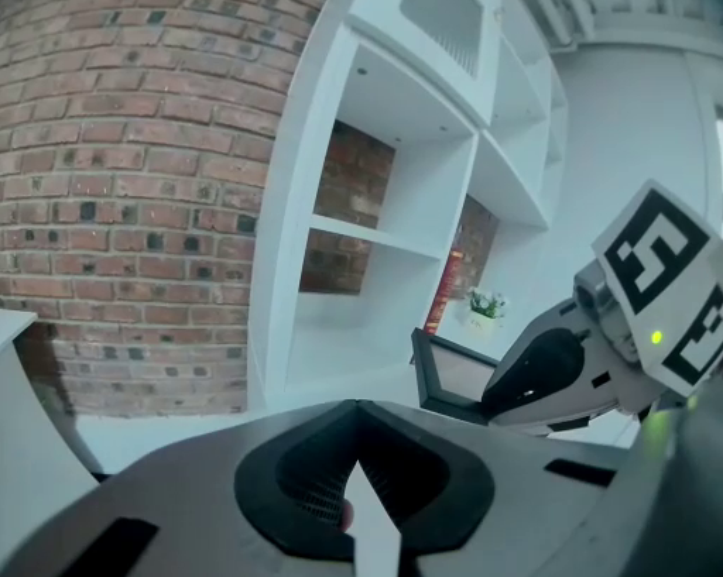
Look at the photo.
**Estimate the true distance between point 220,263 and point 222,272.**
2.4cm.

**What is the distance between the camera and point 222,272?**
44.9cm.

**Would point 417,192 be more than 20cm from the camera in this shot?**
Yes.

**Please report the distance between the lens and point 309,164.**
20.7cm.

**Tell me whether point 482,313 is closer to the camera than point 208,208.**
No.

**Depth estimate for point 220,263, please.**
44.1cm.

